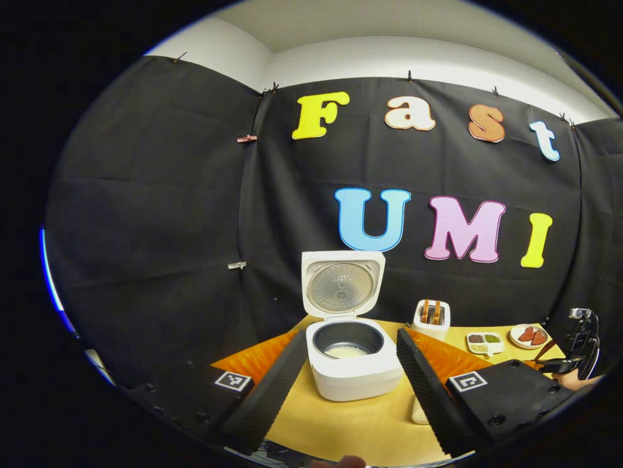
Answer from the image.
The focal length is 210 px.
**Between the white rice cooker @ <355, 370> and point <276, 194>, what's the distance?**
89.4 centimeters

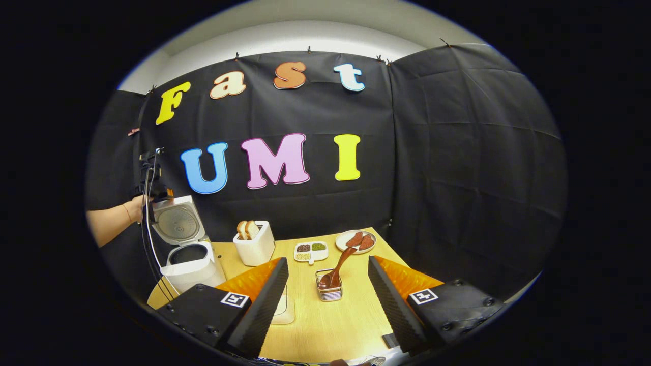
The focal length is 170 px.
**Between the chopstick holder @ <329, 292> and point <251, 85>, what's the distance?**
120.2 centimeters

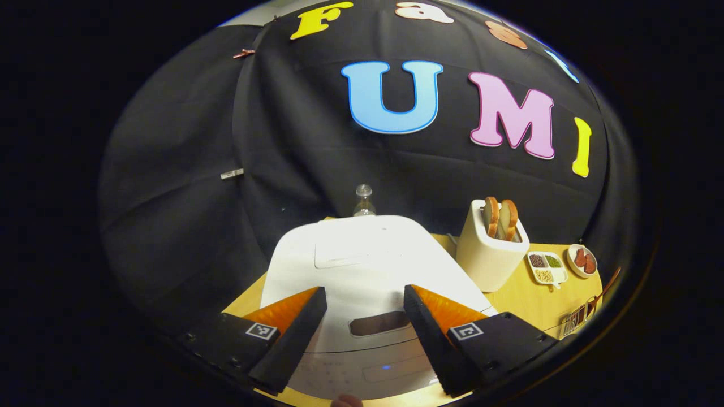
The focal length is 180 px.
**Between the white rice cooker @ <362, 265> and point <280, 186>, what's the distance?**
60.4 centimeters

